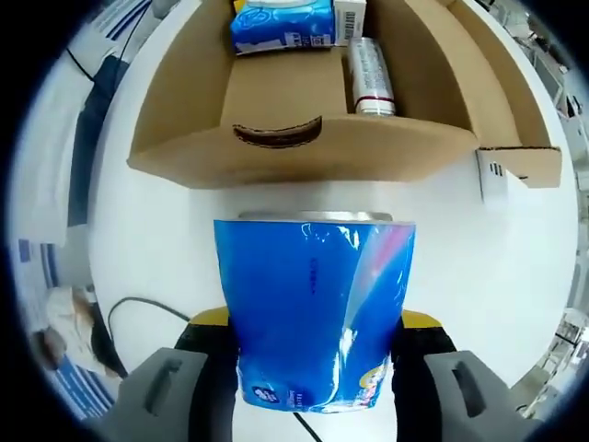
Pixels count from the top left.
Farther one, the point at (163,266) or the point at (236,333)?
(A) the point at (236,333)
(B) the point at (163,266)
(B)
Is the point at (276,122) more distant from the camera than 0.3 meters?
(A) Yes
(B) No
(B)
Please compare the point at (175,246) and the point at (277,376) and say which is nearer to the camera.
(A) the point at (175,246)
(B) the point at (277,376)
(B)
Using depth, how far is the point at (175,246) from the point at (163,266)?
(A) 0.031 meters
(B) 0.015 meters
(A)
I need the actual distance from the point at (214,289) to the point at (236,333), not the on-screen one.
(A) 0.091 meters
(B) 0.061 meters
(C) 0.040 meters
(A)
